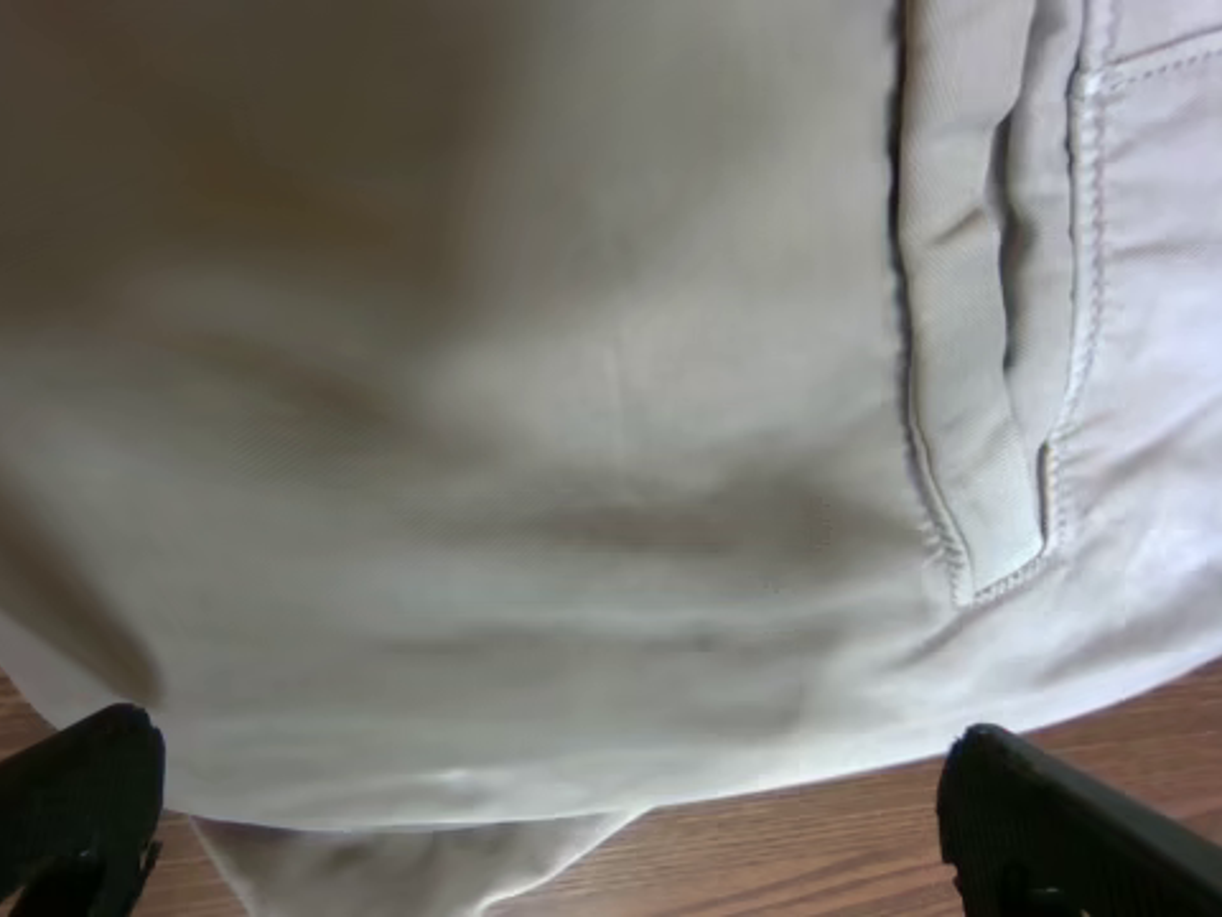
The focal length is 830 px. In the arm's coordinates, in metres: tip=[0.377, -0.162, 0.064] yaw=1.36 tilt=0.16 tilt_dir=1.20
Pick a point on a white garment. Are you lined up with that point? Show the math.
White garment: at (591, 406)
Going straight down, the gripper lands at: (495, 473)
Error right in the image ≈ 0.018 m
Error up in the image ≈ 0.013 m
Image right, in the arm's axes = (cos(yaw), sin(yaw)) = (cos(1.36), sin(1.36)) = (0.209, 0.978)
Image up, in the arm's axes = (-sin(yaw), cos(yaw)) = (-0.978, 0.209)
Move = error right · image right + error up · image up = 0.018 · (0.209, 0.978) + 0.013 · (-0.978, 0.209) = (-0.009, 0.020) m
Target = tip + move = (0.377, -0.162) + (-0.009, 0.020) = (0.368, -0.142) m
Length of the move = √((-0.009)² + 0.020²) = 0.022 m
Lined up (within 0.02 m)? 0.022 ≥ 0.02, so no
